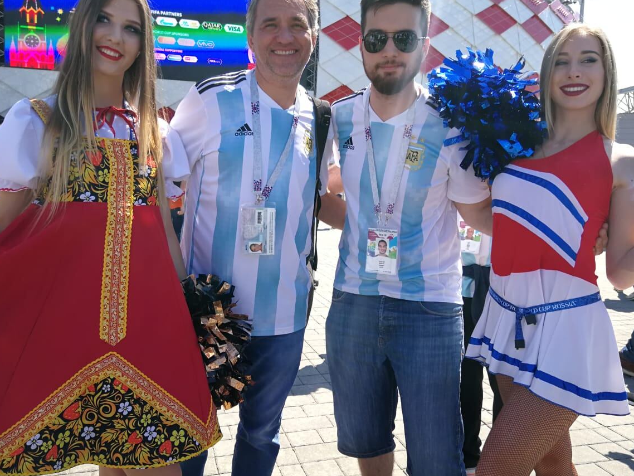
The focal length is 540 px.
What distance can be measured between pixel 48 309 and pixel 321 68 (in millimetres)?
22207

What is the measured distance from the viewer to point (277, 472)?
10.4ft

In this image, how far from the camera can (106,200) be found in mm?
1898

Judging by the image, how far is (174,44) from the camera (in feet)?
62.9

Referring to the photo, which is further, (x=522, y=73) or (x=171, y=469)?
(x=522, y=73)

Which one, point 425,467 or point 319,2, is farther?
point 319,2

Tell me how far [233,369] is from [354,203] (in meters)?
0.93

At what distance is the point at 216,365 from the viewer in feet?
6.54

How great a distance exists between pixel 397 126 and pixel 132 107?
1141 mm

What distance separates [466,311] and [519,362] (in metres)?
1.21

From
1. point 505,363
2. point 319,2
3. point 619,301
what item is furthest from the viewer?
point 319,2

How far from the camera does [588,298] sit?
210 cm

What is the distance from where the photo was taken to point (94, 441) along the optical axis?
1762 mm

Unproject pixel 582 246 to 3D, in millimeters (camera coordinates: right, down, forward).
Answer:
(1037, 31, 2109)

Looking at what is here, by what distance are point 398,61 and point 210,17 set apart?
19.0 m

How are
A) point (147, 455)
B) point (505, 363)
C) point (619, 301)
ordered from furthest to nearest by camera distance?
point (619, 301) → point (505, 363) → point (147, 455)

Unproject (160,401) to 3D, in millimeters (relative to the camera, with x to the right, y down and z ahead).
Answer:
(-532, 555, 1834)

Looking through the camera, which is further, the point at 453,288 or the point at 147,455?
the point at 453,288

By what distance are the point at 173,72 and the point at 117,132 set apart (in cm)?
1909

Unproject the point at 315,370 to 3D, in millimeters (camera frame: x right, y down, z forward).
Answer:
(-17, 1177, 4792)

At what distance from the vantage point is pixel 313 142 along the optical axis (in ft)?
8.34

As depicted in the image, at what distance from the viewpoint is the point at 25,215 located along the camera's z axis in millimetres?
1866

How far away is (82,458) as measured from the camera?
1.74 meters
